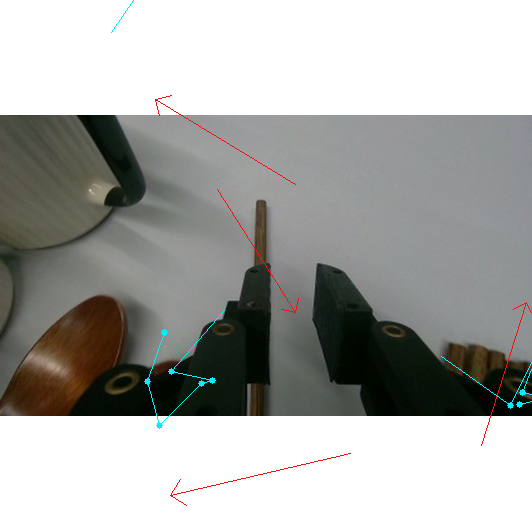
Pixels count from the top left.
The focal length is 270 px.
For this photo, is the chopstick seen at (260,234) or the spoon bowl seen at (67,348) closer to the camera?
the spoon bowl

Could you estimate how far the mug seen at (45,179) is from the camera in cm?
12.3 cm

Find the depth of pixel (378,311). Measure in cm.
13.9 cm

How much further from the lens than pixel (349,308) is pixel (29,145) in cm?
4.0 cm

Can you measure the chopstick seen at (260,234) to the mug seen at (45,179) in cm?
10.5 cm

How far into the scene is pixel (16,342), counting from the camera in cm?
13.4 cm

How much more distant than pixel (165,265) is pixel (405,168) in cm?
3.3 cm

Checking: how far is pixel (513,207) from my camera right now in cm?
16.8 cm

